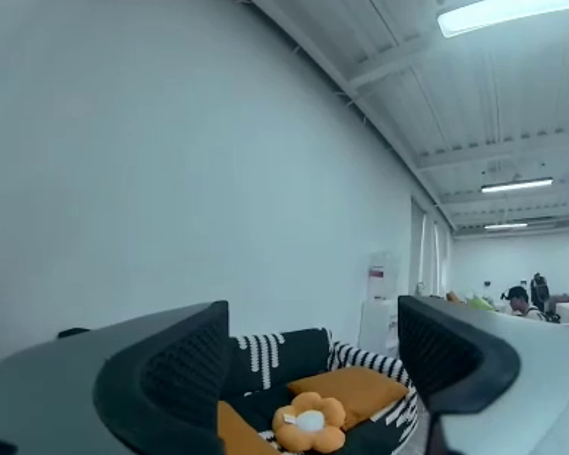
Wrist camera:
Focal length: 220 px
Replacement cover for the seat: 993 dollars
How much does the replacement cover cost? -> 993 dollars
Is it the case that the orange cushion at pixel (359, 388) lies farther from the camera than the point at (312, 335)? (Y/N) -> N.
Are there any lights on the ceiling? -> Yes, there are bright, elongated lights on the ceiling.
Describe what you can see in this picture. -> Behind my dark gripper fingers is a black and white seat with orange cushions, including a flower-shaped one, in a large white-walled room with a person in the far background.
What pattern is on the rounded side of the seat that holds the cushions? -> It has a black and white striped pattern.
